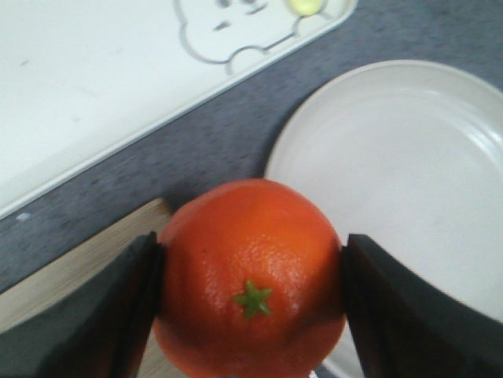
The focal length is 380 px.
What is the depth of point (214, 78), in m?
0.252
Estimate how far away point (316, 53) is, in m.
0.276
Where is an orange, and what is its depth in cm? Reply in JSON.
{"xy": [252, 302], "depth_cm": 9.6}
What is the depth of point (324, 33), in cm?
27.8
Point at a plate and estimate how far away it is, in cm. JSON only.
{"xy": [394, 147], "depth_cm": 25.7}
